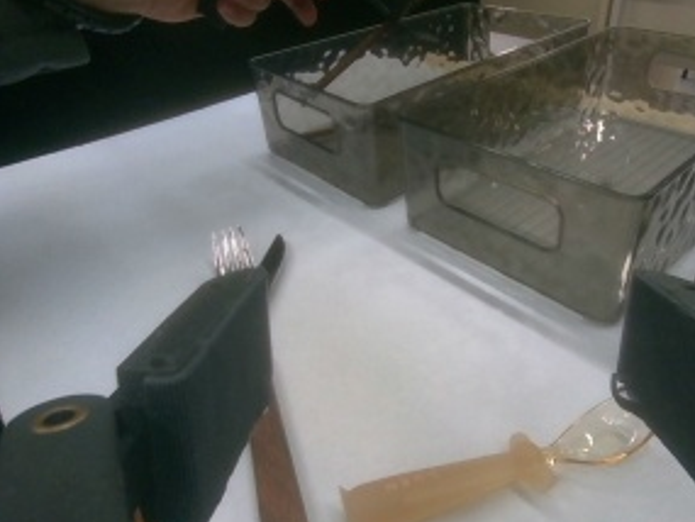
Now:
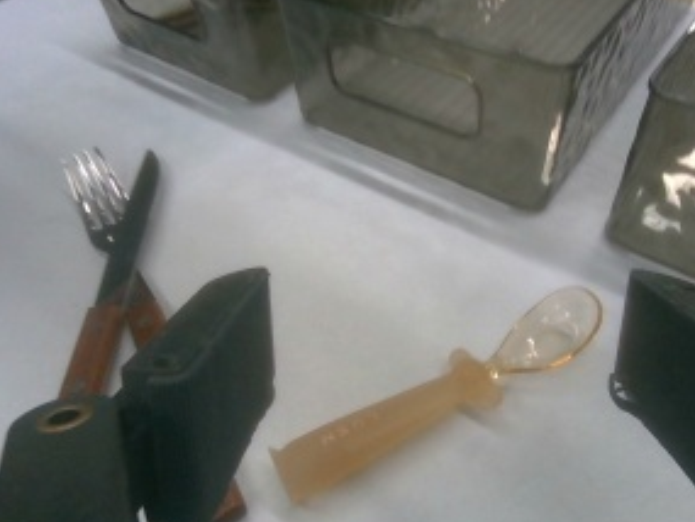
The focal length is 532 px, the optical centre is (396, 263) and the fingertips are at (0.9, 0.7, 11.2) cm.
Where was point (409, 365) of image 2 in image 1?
[473, 441]
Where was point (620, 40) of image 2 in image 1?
out of view
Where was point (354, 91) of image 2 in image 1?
[456, 205]
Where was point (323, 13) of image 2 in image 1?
[436, 140]
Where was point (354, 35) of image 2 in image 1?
[461, 159]
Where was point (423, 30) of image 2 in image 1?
[517, 159]
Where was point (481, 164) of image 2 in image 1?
[560, 277]
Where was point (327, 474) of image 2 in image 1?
[385, 521]
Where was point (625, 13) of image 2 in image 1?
out of view
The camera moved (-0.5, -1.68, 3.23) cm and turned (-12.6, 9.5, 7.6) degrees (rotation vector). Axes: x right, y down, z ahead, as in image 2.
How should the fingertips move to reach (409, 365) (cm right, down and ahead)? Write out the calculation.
Match in image 1: (473, 441)
Lens distortion: small
Corrected for the turn = (473, 441) rotated by (12.6, -9.5, -7.6) degrees = (397, 311)
Shift in y = 311 - 365 = -54 px
Pixels from centre = 311 - 263 = 48 px
Depth = (focal length · move down - pixels from centre · move ahead) / shift = (532 · (-1.68) - 48 · 3.23) / (-54) = (-893.76 - 155.04) / (-54) = -1048.8 / (-54) = 19.4 cm
Right of the camera = (x - centre x) · depth / focal length = (409 - 396) · 19.4 / 532 = 0.5 cm
Down from the camera = (y - centre y) · depth / focal length = (365 - 263) · 19.4 / 532 = 3.7 cm
Offset = (right, down, depth) - fingertips = (0.5, 3.7, 19.4) - (0.9, 0.7, 11.2) = (-0.4, 3.0, 8.2) cm
Would the fingertips close on that exact spot? no
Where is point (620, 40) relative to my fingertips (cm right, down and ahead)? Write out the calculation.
Match in image 1: out of view, so can't triangulate
Depth ≈ 23.3 cm
Right of the camera ≈ 9.9 cm
Down from the camera ≈ -9.9 cm
Offset = (right, down, depth) - fingertips = (9.9, -9.9, 23.3) - (0.9, 0.7, 11.2) = (9.0, -10.6, 12.1) cm
Would the fingertips close on that exact spot? no
